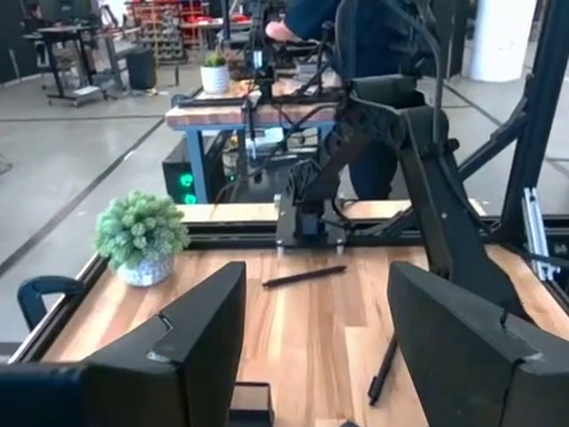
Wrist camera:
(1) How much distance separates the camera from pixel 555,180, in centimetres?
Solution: 293.4 centimetres or so.
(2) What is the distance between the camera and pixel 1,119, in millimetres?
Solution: Depth: 5057 millimetres.
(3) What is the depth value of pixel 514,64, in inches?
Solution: I'd estimate 207.7 inches.
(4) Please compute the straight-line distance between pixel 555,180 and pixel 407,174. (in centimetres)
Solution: My estimate is 309.2 centimetres.
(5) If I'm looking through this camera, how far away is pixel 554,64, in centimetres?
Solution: 59.4 centimetres, roughly.
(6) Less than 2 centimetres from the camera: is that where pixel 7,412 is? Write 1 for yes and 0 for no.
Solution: 0
